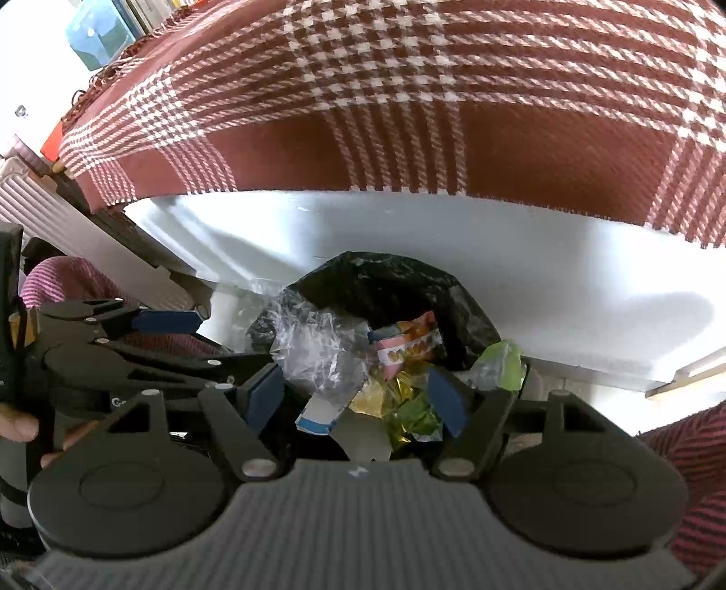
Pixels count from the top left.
What's the as-the-crow-flies distance from the point at (344, 301) to the point at (230, 107), in centimeters? Reply in plain English.
=> The segment joining the point at (344, 301) and the point at (230, 107) has a length of 24.0 centimeters.
Where along the depth axis is the point at (483, 32), counting from the camera, in centimeters? Reply in plain English.
=> Looking through the camera, the point at (483, 32) is about 10.7 centimeters away.
The point at (344, 301) — depth, in centimeters? Reply in plain English.
=> The point at (344, 301) lies at roughly 38.1 centimeters from the camera.
Identify the one closer to the camera: the point at (111, 178) or the point at (230, 107). Reply in plain English.
=> Between the point at (111, 178) and the point at (230, 107), the lens is nearest to the point at (230, 107).
